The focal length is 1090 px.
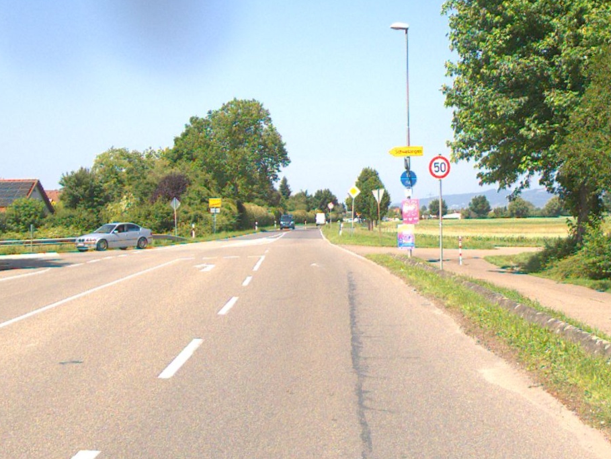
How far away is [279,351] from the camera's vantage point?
460 inches

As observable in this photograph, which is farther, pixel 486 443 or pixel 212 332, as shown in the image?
pixel 212 332

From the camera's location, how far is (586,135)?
75.4ft

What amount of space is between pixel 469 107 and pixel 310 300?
1623cm

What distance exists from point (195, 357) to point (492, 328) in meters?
4.06

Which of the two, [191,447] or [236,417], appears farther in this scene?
[236,417]

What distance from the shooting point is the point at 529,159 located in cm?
3359

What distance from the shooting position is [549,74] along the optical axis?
31992 millimetres

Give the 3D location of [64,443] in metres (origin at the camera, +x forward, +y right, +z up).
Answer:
(7.10, -1.55, -1.31)

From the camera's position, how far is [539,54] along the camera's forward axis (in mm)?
30828

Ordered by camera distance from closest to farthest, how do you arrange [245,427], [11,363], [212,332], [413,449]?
[413,449], [245,427], [11,363], [212,332]

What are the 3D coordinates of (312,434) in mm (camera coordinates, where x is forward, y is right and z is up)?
(7408, 48, -1324)

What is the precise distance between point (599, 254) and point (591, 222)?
4919mm

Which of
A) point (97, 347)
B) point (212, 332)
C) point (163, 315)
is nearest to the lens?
point (97, 347)

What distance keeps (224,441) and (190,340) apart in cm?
553

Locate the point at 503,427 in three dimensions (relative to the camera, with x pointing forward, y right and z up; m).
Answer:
(7.61, 1.39, -1.33)

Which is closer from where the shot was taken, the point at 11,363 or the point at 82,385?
the point at 82,385

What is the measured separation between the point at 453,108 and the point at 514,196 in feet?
13.5

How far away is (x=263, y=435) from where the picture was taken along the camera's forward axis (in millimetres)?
7330

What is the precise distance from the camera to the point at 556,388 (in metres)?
9.11

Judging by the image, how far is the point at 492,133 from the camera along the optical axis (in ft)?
110

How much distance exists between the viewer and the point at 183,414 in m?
8.20

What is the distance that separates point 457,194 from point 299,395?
19.8 metres
